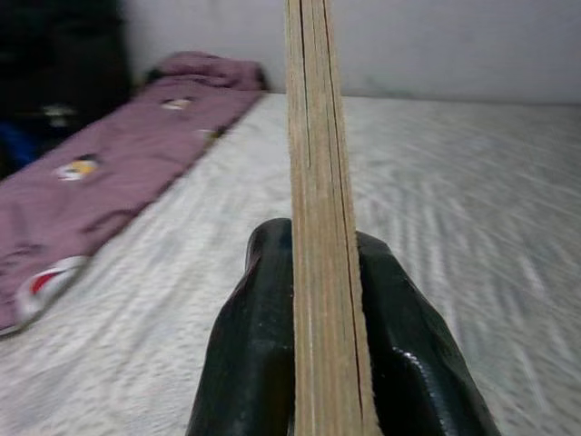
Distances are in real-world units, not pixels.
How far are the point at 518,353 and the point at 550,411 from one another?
74 millimetres

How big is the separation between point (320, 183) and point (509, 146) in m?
1.102

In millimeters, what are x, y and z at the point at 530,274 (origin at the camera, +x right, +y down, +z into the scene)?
(388, 94, 593)

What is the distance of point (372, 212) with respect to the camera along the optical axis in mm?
748

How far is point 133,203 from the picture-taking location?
76.3 cm

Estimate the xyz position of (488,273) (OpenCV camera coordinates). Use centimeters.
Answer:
(32.2, 9.3, 59.6)

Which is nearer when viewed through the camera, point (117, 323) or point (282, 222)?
point (282, 222)

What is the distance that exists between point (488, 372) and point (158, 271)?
51.0 centimetres

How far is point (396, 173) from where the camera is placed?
0.880 m

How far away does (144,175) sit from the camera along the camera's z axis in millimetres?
862

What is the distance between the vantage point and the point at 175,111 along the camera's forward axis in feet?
3.956

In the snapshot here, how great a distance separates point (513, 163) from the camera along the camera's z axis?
35.90 inches

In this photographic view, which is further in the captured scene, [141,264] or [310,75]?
[141,264]

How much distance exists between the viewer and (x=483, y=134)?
3.491 ft

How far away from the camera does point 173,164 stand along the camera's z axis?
0.908m

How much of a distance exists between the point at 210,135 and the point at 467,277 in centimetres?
75.5

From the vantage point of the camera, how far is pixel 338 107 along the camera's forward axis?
84mm

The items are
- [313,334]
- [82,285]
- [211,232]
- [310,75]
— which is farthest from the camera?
[211,232]

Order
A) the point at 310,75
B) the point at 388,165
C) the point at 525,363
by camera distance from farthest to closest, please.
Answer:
the point at 388,165
the point at 525,363
the point at 310,75

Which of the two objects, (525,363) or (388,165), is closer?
(525,363)

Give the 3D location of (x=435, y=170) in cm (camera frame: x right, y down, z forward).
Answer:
(34.9, -11.2, 89.0)

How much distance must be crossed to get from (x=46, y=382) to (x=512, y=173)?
975 mm

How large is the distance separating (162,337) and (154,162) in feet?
1.730
